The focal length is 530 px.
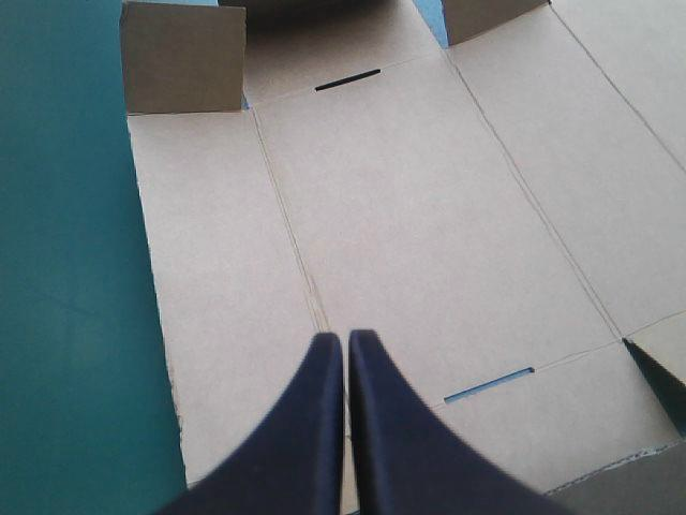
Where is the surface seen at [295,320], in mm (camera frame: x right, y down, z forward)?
(-30, 62, 370)

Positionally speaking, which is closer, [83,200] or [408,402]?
[408,402]

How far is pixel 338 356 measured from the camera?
0.102 meters

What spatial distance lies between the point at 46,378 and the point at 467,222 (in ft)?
1.036

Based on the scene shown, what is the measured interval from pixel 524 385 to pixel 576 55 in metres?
0.292

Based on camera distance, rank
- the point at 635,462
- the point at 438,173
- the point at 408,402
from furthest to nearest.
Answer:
the point at 438,173 > the point at 635,462 > the point at 408,402

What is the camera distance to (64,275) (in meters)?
0.403

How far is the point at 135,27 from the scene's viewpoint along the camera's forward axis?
1.269ft

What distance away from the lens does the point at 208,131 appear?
454 mm

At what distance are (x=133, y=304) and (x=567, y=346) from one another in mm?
301

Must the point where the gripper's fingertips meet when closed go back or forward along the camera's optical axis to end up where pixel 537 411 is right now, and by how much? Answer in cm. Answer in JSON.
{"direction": "forward", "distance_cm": 20.9}

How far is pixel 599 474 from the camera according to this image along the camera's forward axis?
302 mm

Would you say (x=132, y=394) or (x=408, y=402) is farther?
(x=132, y=394)

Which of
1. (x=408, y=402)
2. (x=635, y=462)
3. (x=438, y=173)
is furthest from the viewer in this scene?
(x=438, y=173)

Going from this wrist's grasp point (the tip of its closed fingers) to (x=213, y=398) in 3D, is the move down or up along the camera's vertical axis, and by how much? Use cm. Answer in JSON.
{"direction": "down", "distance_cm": 7.8}

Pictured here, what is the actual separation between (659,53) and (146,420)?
19.45 inches

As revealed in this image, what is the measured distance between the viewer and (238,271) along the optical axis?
0.391m

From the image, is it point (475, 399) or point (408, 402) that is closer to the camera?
point (408, 402)

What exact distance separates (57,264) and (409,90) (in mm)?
317

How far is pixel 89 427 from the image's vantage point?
0.348 meters

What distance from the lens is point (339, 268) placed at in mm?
386

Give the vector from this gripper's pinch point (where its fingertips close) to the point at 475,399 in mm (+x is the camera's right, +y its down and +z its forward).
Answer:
(84, 75, 216)

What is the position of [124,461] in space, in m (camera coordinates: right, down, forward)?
(-0.134, 0.145, 0.336)

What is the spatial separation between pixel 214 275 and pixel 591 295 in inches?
10.37

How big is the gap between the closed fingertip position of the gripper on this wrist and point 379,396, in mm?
33

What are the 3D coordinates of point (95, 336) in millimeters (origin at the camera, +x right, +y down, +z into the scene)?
(-171, 74, 377)

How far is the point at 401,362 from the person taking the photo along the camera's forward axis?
0.351m
